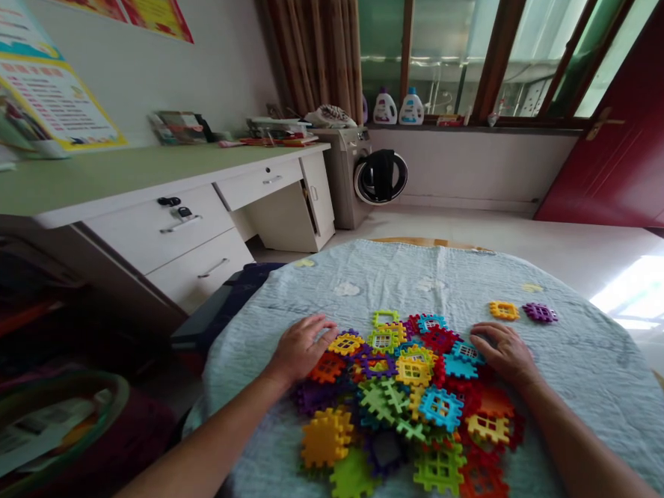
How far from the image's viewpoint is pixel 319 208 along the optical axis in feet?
4.454

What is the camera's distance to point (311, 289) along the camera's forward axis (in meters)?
0.587

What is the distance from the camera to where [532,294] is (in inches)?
18.59

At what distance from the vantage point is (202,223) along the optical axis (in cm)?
73.4

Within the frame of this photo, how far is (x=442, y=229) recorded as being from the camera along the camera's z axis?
5.612 feet

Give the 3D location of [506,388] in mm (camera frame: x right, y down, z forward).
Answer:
(258, 281, 297)

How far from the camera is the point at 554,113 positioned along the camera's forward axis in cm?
133.6

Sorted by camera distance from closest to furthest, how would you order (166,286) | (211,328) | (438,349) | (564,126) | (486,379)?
(486,379), (438,349), (211,328), (166,286), (564,126)

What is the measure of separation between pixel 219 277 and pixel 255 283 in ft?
0.781

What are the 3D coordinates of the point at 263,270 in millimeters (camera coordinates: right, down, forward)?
(-173, 75, 699)

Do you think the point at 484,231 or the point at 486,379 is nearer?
the point at 486,379

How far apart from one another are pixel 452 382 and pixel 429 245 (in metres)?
0.507

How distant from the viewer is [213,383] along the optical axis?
41.2cm

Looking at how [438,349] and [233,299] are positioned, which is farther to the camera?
[233,299]

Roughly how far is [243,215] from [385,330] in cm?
127.0

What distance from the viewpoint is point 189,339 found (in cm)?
53.9

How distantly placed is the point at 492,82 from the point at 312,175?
1600 mm

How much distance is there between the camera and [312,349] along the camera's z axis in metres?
0.370

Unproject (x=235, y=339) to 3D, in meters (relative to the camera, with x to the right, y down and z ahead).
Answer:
(-0.167, 0.219, 0.486)

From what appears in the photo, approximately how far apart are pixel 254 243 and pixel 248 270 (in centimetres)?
106.8

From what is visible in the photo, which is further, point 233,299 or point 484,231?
point 484,231

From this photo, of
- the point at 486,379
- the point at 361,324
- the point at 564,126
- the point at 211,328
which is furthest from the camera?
the point at 564,126

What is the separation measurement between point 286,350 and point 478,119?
2.258 meters
